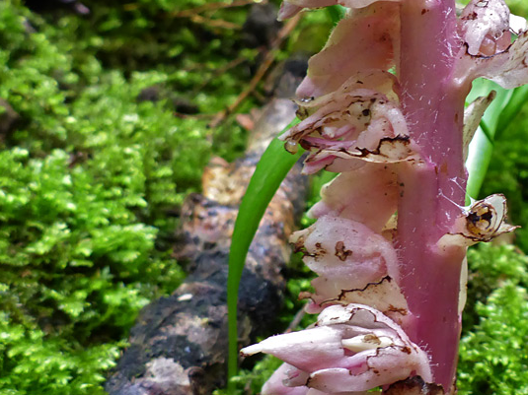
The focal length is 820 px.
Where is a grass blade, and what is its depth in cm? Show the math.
Pixel: (247, 234)
Edges: (227, 389), (291, 123)
Size in pixels = sqrt((291 - 227)**2 + (389 - 123)**2) = 274 px
Real size ~ 4.8 cm
Depth = focal length * real size / size in pixels = 820 * 4.8 / 274 = 14.4 cm
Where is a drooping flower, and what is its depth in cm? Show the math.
Pixel: (340, 359)
Edges: (245, 355), (416, 346)
Size in pixels = sqrt((416 - 245)**2 + (355 - 346)**2) = 171 px
Real size ~ 2.4 cm
Depth = focal length * real size / size in pixels = 820 * 2.4 / 171 = 11.5 cm
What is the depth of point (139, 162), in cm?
19.6
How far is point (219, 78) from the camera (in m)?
0.245
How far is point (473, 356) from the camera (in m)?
0.165
